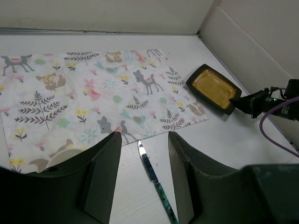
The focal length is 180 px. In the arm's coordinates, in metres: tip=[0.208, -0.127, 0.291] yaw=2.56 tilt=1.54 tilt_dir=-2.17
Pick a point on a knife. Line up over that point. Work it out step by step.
Knife: pixel (154, 174)
Where the gripper would land: (102, 203)
Gap right in the image ≈ 0.112 m
Gap up in the image ≈ 0.070 m
Image right, in the arm's axes = (cos(yaw), sin(yaw)) = (cos(2.56), sin(2.56)) = (-0.836, 0.549)
Image up, in the arm's axes = (-sin(yaw), cos(yaw)) = (-0.549, -0.836)
Move = gap right × image right + gap up × image up = 0.112 × (-0.836, 0.549) + 0.070 × (-0.549, -0.836) = (-0.132, 0.003) m
New position = tip + move = (0.208, -0.127) + (-0.132, 0.003) = (0.076, -0.124) m
Length of the move = √((-0.132)² + 0.003²) = 0.132 m
Lined up to begin with (within 0.02 m)? 0.132 ≥ 0.02, so no
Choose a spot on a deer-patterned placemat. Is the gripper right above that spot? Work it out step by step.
Deer-patterned placemat: pixel (89, 88)
Where the gripper would land: (102, 203)
Gap right in the image ≈ -0.081 m
Gap up in the image ≈ 0.292 m
Image right, in the arm's axes = (cos(yaw), sin(yaw)) = (cos(2.56), sin(2.56)) = (-0.836, 0.549)
Image up, in the arm's axes = (-sin(yaw), cos(yaw)) = (-0.549, -0.836)
Move = gap right × image right + gap up × image up = -0.081 × (-0.836, 0.549) + 0.292 × (-0.549, -0.836) = (-0.093, -0.289) m
New position = tip + move = (0.208, -0.127) + (-0.093, -0.289) = (0.115, -0.416) m
Length of the move = √((-0.093)² + (-0.289)²) = 0.304 m
Lined up (within 0.02 m)? 0.304 ≥ 0.02, so no
